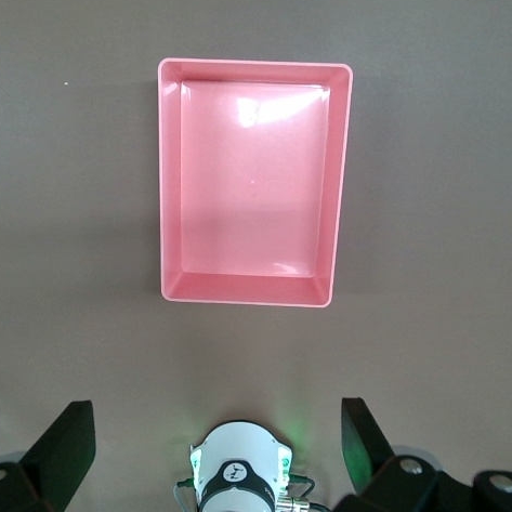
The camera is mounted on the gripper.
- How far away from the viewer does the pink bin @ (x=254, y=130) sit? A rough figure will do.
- 63 cm
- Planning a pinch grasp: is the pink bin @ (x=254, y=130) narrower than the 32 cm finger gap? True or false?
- True
